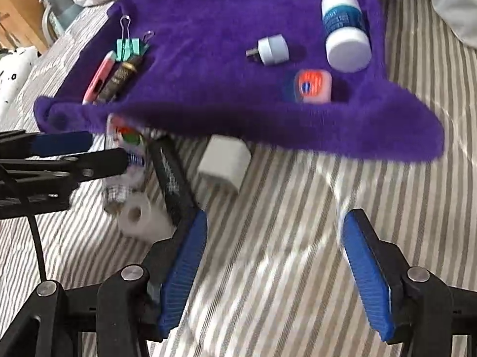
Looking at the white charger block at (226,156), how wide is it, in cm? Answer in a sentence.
Side to side, the width of the white charger block at (226,156) is about 3.1 cm.

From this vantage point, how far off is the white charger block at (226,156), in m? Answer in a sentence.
In this image, the depth of the white charger block at (226,156) is roughly 0.199 m.

